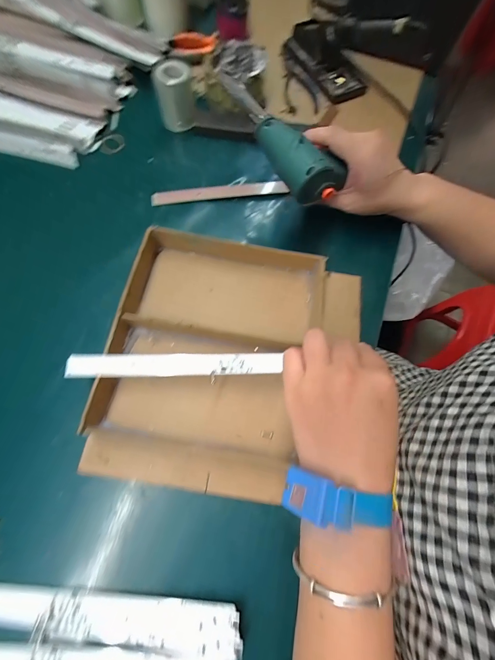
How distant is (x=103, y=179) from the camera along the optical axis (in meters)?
0.393

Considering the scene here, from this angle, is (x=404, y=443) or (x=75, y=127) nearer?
(x=404, y=443)

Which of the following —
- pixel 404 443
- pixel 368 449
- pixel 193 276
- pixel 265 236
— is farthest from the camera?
pixel 265 236

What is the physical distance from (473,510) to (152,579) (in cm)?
24.5

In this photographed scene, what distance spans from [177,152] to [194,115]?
0.060 meters

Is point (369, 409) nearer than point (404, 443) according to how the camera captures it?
Yes

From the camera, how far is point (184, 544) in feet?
0.829

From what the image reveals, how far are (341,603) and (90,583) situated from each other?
203 mm

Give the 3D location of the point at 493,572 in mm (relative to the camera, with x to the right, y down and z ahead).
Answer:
(111, 109, 129)

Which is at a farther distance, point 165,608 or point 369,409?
point 165,608

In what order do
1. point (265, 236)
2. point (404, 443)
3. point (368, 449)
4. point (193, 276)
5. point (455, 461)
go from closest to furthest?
point (455, 461)
point (368, 449)
point (404, 443)
point (193, 276)
point (265, 236)

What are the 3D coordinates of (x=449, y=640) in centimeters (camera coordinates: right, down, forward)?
(10.3, 15.8, 14.7)

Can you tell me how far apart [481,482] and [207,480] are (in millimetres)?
209

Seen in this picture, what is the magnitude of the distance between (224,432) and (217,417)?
1.7 cm

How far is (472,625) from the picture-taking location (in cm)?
13.8

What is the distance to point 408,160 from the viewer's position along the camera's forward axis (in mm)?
481

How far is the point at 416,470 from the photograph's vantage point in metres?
0.191

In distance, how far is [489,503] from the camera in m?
0.144

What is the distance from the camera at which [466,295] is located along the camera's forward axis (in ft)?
2.613

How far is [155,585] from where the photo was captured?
23.8cm

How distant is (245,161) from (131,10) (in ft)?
1.203

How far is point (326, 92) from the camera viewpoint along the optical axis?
1.520 ft

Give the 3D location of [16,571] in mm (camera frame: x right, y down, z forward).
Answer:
(-194, 203, 243)
